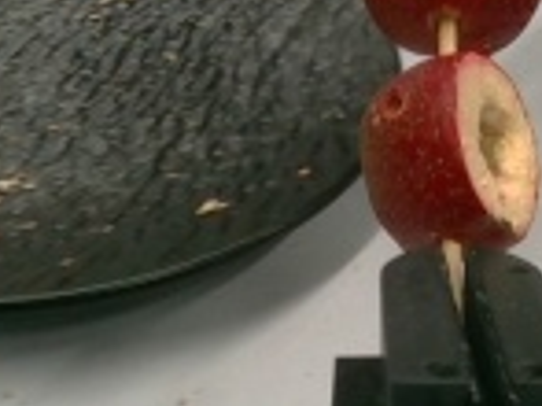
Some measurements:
- camera range to the point at (20,142): 23.3 centimetres
- 3D dist the point at (193,83) to the point at (112,345): 9.7 centimetres
- distance from the point at (68,356) to the point at (20,142): 7.1 centimetres
- the point at (27,304) vs the point at (71,171) closest: the point at (27,304)
- distance camera to the point at (68,356): 19.0 centimetres
- the point at (112,345) depth from viewpoint: 19.2 centimetres
- depth offset the point at (193,83) relative to the point at (307,404): 7.8 centimetres
